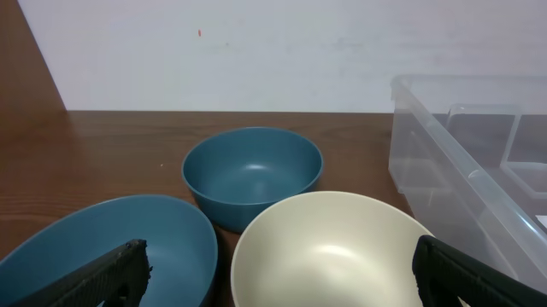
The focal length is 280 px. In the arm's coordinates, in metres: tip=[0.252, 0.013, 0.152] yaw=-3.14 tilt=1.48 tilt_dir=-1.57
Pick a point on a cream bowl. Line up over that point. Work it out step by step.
Cream bowl: at (329, 251)
Spot straight below the gripper: below the image
Error right in the image ≈ 0.056 m
Error up in the image ≈ 0.128 m
Image right, in the arm's axes = (cos(yaw), sin(yaw)) = (cos(-3.14), sin(-3.14)) = (-1.000, -0.002)
Image up, in the arm's axes = (-sin(yaw), cos(yaw)) = (0.002, -1.000)
Move = error right × image right + error up × image up = 0.056 × (-1.000, -0.002) + 0.128 × (0.002, -1.000) = (-0.056, -0.128) m
Target = tip + move = (0.252, 0.013) + (-0.056, -0.128) = (0.196, -0.115) m
Distance to move = √((-0.056)² + (-0.128)²) = 0.140 m
Already lined up (within 0.02 m)? 0.140 ≥ 0.02, so no
